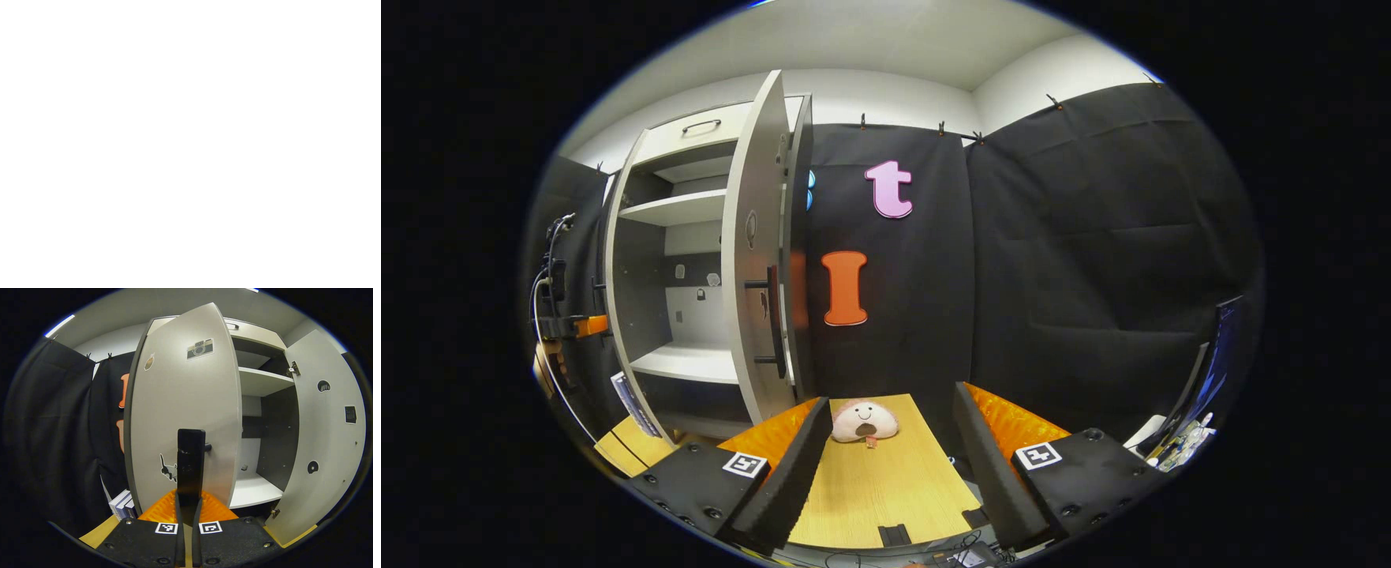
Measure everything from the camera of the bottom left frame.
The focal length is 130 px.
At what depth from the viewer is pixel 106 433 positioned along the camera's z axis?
0.609 feet

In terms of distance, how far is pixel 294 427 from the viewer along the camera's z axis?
85 millimetres

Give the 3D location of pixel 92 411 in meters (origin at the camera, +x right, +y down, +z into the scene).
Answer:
(-0.178, -0.037, 0.185)

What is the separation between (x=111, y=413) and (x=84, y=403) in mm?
83

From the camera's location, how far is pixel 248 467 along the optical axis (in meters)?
0.162

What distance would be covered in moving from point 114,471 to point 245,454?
0.223 metres

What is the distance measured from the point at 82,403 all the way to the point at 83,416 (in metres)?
0.029

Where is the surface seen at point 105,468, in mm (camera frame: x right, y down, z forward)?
(-154, 86, 187)

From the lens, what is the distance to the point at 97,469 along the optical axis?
0.187m

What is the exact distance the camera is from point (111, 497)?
0.620 ft

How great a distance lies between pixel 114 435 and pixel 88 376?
0.523 ft

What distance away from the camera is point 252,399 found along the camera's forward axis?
0.527 feet

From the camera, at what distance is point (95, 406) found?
18.5cm

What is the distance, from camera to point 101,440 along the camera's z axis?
0.611ft

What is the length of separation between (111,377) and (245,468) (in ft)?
0.934

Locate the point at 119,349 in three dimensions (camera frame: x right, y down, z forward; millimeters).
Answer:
(-139, -185, 182)

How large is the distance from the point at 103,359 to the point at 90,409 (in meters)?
0.127

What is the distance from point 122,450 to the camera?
0.605 feet
